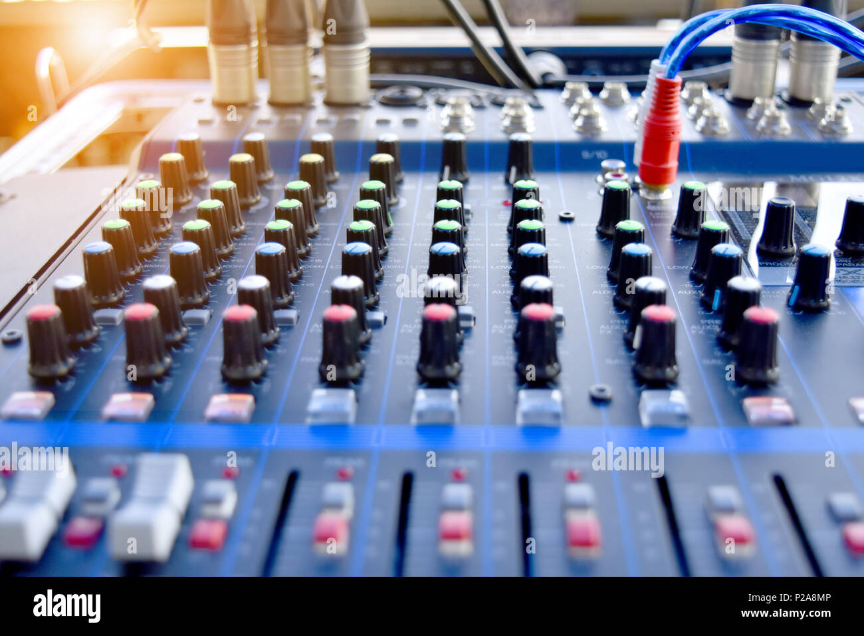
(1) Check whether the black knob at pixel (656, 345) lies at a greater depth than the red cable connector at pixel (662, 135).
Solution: No.
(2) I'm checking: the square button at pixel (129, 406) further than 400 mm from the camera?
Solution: No.
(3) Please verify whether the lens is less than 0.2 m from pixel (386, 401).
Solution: No.
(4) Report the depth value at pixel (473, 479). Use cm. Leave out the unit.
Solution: 26.7
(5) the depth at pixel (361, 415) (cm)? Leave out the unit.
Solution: 28.3
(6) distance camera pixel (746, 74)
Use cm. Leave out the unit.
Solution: 45.5
